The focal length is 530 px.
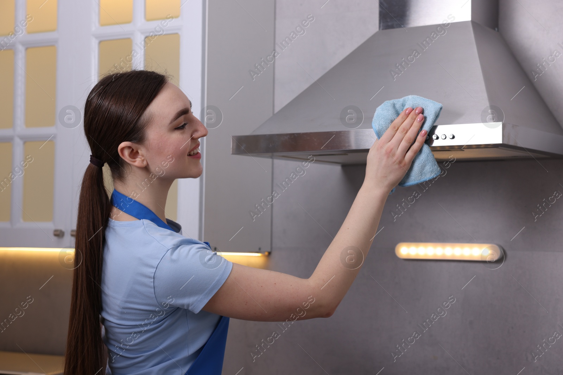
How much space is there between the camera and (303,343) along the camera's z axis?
1.65 metres

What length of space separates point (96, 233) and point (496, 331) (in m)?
1.10

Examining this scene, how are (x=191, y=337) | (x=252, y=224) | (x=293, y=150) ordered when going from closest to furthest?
(x=191, y=337) < (x=293, y=150) < (x=252, y=224)

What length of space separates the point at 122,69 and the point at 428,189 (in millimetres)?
918

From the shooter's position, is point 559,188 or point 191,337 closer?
point 191,337

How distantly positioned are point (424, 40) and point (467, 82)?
0.23 m

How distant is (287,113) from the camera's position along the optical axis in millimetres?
1217

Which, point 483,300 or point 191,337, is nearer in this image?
point 191,337

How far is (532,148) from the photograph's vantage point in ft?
3.35

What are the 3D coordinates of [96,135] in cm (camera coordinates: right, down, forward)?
(-29, -8, 83)

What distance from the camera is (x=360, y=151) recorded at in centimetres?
108

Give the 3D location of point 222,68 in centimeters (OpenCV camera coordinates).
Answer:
(-16, -33, 145)

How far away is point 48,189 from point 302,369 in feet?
3.08

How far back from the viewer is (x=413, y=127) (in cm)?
81

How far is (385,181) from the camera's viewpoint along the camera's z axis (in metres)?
0.77

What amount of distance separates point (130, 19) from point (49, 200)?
0.57 metres

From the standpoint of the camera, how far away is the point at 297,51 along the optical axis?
170 centimetres

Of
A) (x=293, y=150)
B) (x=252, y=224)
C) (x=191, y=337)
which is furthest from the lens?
(x=252, y=224)

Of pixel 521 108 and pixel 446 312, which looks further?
pixel 446 312

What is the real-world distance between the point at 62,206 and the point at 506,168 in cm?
124

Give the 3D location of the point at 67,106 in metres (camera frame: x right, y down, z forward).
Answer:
(-0.61, -0.23, 1.50)

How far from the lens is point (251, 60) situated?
1.61m

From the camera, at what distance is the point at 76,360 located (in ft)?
2.68
